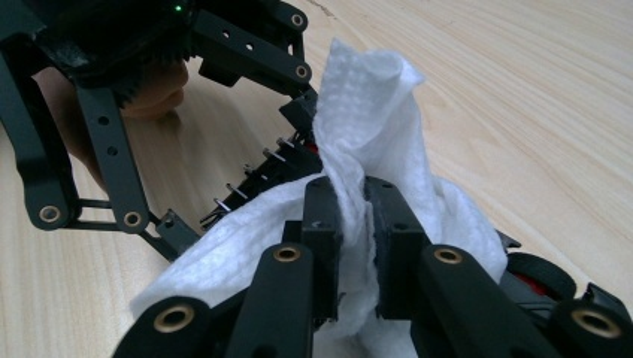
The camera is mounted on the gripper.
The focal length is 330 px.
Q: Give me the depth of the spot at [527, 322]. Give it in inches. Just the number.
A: 1.9
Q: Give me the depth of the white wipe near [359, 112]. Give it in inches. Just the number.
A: 3.9
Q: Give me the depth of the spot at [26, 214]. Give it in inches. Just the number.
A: 6.7
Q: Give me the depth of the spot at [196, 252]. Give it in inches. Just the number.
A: 3.5
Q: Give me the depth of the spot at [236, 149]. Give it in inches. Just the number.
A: 7.5
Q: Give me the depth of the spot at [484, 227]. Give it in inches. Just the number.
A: 3.9
